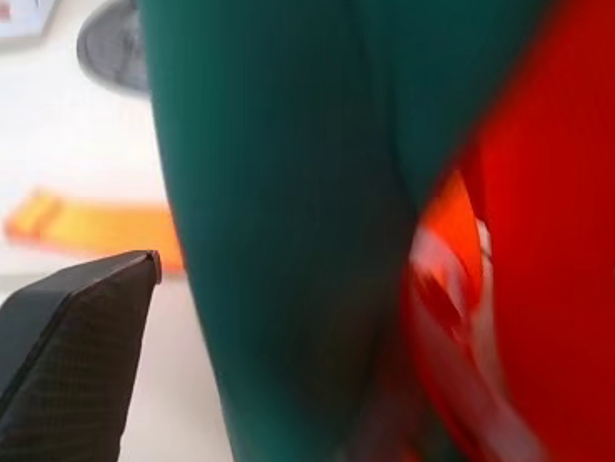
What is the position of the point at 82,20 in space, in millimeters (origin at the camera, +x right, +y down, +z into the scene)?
(-159, -149, 473)

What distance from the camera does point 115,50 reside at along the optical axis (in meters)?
0.457

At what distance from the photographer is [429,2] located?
0.203 feet

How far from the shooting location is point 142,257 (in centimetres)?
9.4

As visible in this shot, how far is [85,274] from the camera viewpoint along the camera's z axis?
8.8 centimetres

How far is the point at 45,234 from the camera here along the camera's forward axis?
322mm

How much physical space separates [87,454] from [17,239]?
27.3 centimetres

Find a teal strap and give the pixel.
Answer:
[277, 124]

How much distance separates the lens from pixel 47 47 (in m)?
0.479

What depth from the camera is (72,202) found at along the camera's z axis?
0.340 metres

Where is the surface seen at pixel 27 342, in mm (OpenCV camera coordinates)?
(-29, 11, 69)

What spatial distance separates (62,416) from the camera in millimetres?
71
